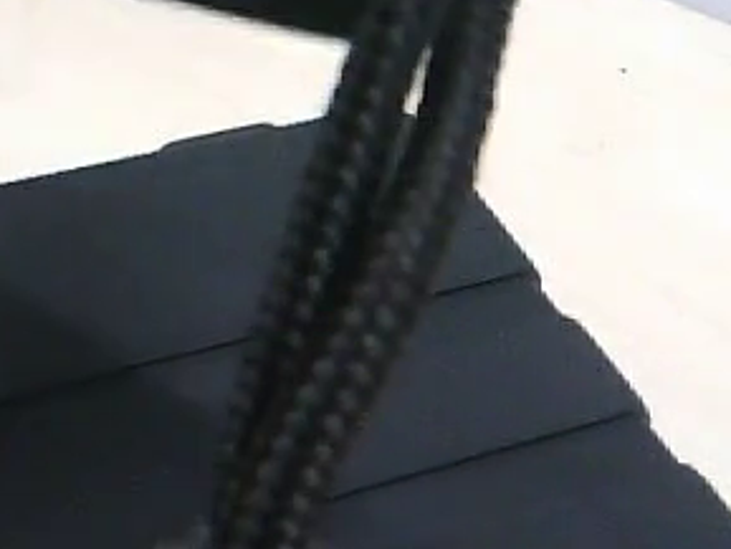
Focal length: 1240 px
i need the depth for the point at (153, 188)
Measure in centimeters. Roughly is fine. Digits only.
26
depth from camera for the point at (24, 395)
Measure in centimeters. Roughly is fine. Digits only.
21
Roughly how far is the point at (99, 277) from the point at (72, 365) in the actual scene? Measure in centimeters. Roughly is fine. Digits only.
2
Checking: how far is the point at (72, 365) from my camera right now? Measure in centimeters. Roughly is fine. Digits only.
22
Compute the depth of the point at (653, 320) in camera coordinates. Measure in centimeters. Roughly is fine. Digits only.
36
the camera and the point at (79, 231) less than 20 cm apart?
no
